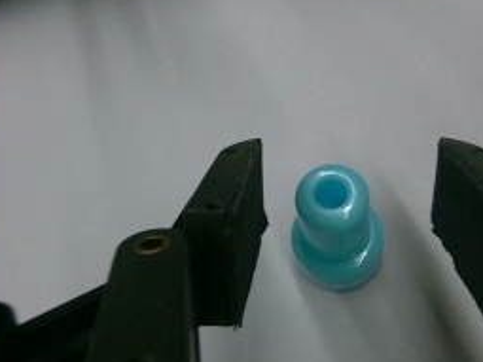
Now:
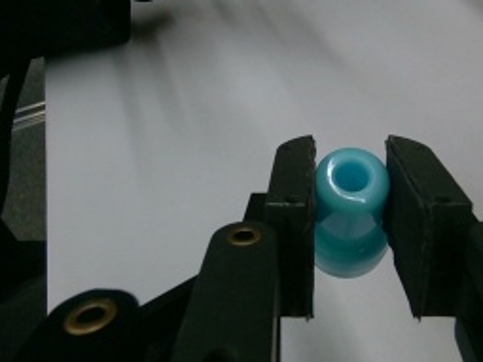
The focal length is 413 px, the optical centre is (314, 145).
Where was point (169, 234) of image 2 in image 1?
[134, 201]
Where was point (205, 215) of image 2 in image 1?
[183, 174]
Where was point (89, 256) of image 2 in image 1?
[28, 235]
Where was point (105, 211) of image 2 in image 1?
[51, 174]
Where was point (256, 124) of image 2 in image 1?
[250, 53]
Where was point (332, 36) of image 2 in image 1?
out of view
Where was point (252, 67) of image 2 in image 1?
out of view
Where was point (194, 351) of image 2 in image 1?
on the gripper
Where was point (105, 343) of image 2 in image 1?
on the gripper
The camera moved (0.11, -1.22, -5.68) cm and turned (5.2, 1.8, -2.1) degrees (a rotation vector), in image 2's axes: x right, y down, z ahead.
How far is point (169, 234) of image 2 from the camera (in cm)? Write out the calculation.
In image 1: (134, 201)
Lens distortion: small
Corrected for the turn = (134, 201) rotated by (-5.2, -1.8, 2.1) degrees = (113, 234)
Disparity in x = 113 - 169 = -56 px
Pixels from centre = 113 - 314 = -201 px
Depth = (focal length × move right - pixels from centre × move ahead) / disparity = (413 × 0.11 - (-201) × (-5.68)) / (-56) = (45.43 - 1141.68) / (-56) = -1096.25 / (-56) = 19.6 cm
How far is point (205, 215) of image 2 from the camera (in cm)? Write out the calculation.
In image 1: (183, 174)
Lens distortion: small
Corrected for the turn = (183, 174) rotated by (-5.2, -1.8, 2.1) degrees = (165, 207)
Disparity in x = 165 - 205 = -40 px
Pixels from centre = 165 - 314 = -149 px
Depth = (focal length × move right - pixels from centre × move ahead) / disparity = (413 × 0.11 - (-149) × (-5.68)) / (-40) = (45.43 - 846.32) / (-40) = -800.89 / (-40) = 20.0 cm
